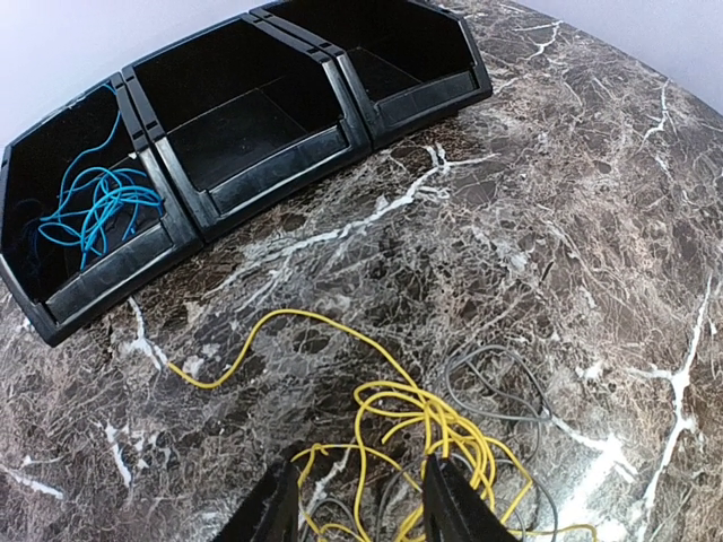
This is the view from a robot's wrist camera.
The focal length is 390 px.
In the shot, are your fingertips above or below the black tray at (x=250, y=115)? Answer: below
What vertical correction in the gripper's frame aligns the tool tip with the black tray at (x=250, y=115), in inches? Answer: 3.4 inches up
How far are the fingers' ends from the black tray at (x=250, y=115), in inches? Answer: around 12.0 inches
